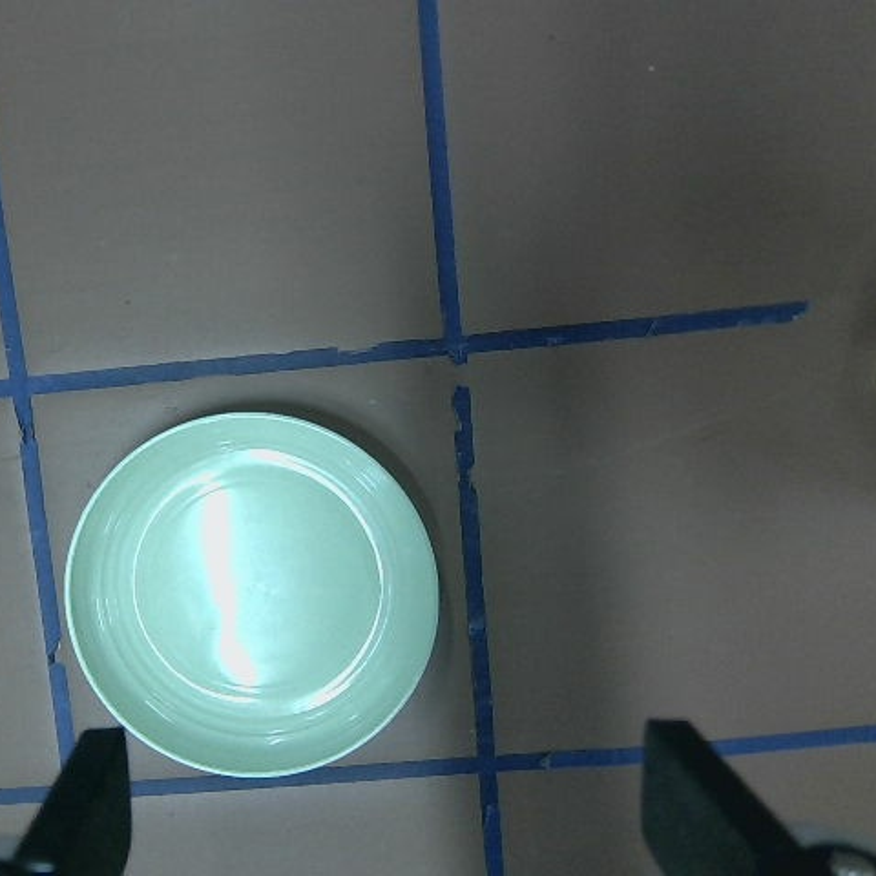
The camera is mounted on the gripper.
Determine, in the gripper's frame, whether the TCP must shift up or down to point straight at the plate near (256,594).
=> down
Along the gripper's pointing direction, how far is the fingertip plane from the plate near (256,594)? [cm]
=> 31.4
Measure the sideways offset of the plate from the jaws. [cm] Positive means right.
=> -4.5
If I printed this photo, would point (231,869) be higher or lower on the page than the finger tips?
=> lower
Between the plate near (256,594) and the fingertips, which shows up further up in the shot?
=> the plate near (256,594)
